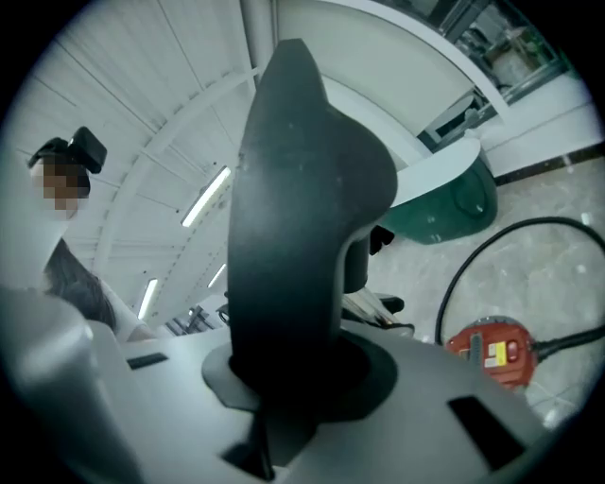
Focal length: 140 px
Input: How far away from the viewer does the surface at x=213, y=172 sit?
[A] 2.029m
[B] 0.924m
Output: [A] 2.029m
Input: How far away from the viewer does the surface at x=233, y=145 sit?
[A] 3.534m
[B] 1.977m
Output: [B] 1.977m
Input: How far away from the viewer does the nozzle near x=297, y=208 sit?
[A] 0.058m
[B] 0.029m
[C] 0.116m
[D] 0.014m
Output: [A] 0.058m
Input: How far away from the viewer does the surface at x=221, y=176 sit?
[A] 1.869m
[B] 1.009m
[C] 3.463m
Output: [A] 1.869m
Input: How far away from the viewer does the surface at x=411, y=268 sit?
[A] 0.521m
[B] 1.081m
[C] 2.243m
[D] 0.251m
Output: [B] 1.081m
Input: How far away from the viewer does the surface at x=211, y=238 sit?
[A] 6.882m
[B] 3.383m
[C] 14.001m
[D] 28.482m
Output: [B] 3.383m
